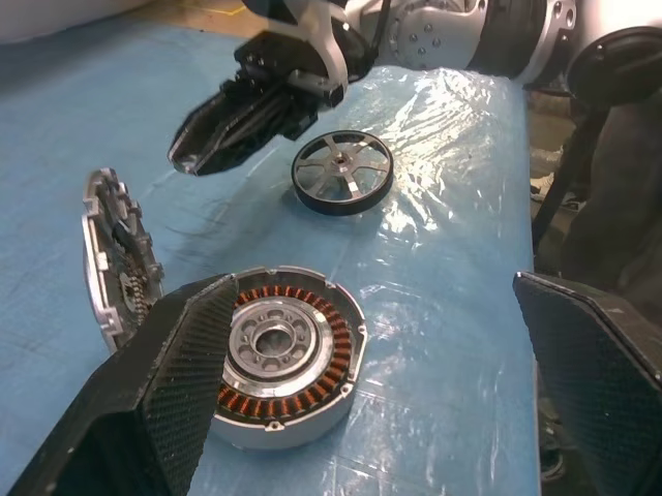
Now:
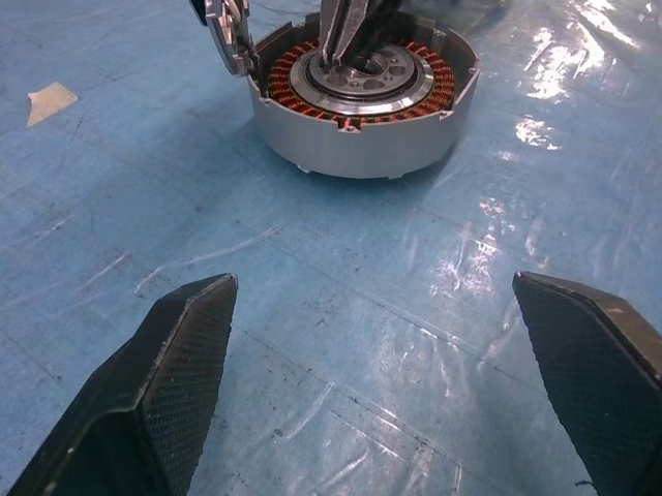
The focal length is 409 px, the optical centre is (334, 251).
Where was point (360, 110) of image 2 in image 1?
[279, 391]
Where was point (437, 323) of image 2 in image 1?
out of view
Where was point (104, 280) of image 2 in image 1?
out of view
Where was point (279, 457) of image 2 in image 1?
out of view
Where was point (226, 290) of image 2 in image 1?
on the gripper
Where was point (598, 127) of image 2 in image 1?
[462, 330]
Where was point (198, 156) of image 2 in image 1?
hidden
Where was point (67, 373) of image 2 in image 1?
out of view
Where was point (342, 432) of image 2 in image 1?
out of view
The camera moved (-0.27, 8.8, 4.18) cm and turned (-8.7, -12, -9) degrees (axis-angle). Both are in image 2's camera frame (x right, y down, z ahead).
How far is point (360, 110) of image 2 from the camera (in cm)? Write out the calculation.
Same point in image 1: (279, 391)
Lens distortion: small
Corrected for the turn = (279, 391) rotated by (8.7, 12, 9) degrees = (350, 320)
Shift in y = 320 - 110 = 210 px
Pixels from centre = 320 - 251 = 69 px
Depth = (focal length * move down - pixels from centre * move ahead) / shift = (409 * 8.8 - 69 * 4.18) / 210 = (3599.2 - 288.42) / 210 = 3310.78 / 210 = 15.8 cm
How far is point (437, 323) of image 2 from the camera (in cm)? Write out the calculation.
Same point in image 1: out of view, so can't triangulate
Depth by eye ≈ 13.2 cm
